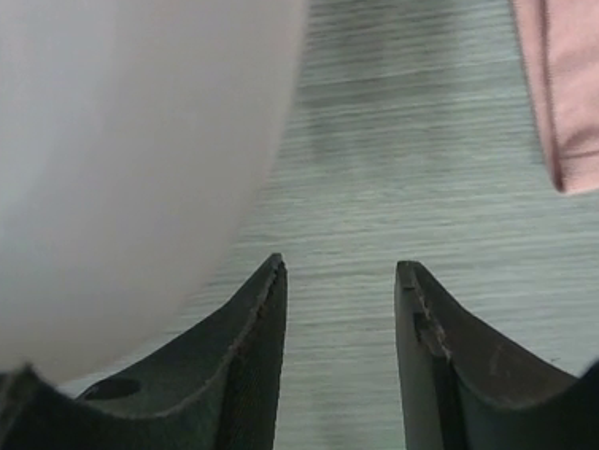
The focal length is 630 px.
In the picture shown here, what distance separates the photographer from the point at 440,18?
13.4cm

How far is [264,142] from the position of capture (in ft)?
0.54

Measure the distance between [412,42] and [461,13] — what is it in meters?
0.01

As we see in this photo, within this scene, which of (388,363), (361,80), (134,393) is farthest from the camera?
(388,363)

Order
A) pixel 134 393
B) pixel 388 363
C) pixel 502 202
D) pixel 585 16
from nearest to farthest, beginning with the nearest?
1. pixel 134 393
2. pixel 585 16
3. pixel 502 202
4. pixel 388 363

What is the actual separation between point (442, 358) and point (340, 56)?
0.08 meters

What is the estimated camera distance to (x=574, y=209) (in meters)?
0.17

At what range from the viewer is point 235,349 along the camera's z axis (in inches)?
3.62

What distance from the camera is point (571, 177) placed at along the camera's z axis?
6.11 inches

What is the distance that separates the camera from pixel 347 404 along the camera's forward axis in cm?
25.9

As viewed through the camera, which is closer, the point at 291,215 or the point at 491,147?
the point at 491,147

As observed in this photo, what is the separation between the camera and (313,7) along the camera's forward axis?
13.6 cm

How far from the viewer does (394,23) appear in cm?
13.6

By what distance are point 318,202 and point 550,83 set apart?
0.234ft

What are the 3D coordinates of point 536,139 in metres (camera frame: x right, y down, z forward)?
(0.061, -0.022, 0.154)

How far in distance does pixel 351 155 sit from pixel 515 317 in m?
0.09

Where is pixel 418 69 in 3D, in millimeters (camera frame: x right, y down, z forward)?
(28, -37, 144)

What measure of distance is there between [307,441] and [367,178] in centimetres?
15.9

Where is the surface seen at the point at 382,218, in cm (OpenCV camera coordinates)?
(2.4, -0.2, 18.0)

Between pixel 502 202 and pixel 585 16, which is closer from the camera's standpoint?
pixel 585 16

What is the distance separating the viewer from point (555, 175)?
0.522 feet

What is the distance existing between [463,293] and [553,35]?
0.10 metres

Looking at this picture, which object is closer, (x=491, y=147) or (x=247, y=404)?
(x=247, y=404)
